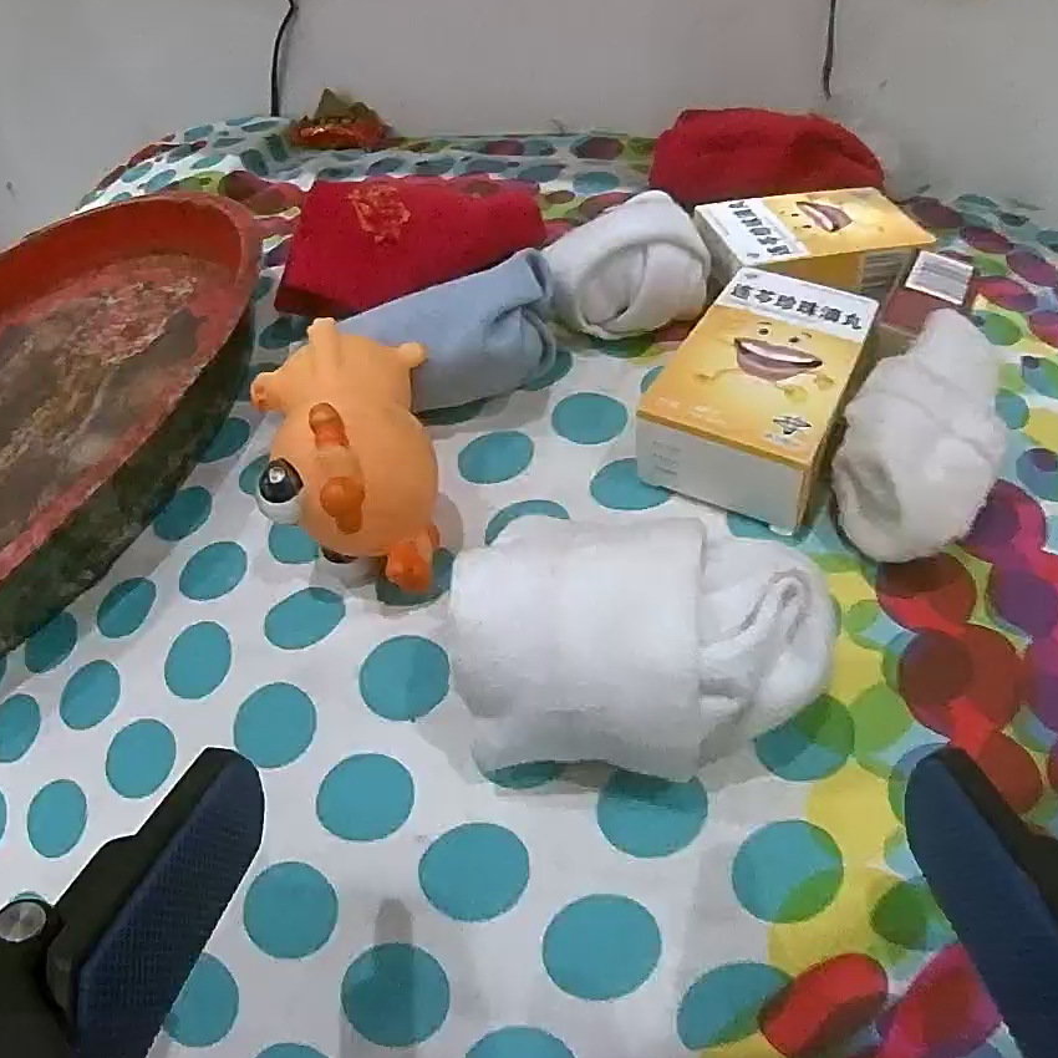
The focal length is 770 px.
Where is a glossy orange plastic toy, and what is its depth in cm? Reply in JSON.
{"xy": [349, 472], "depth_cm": 17.8}
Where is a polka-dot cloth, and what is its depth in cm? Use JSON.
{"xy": [466, 995], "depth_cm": 13.9}
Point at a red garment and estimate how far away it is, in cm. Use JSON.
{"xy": [708, 152], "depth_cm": 30.3}
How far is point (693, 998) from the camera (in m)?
0.135
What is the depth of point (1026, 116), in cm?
30.4
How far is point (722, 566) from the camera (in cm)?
14.9
